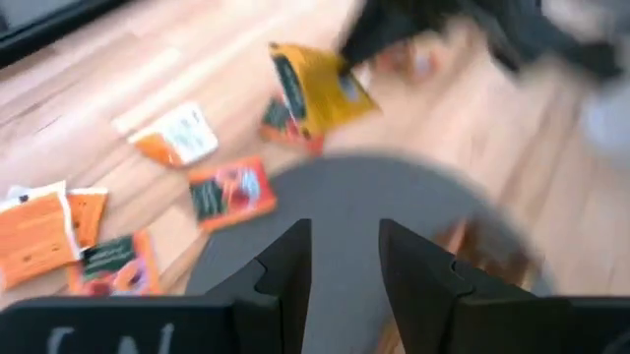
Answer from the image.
<question>In the camera's view, should the gripper head right or left to get from the orange-yellow tea sachet near x=114, y=271 to the yellow tea sachet near x=329, y=99?</question>
<answer>right</answer>
<question>If a robot misplaced the orange-yellow tea sachet near x=114, y=271 onto the yellow tea sachet near x=329, y=99's location, which direction in the image fixes it, right or left?</question>
<answer>left</answer>
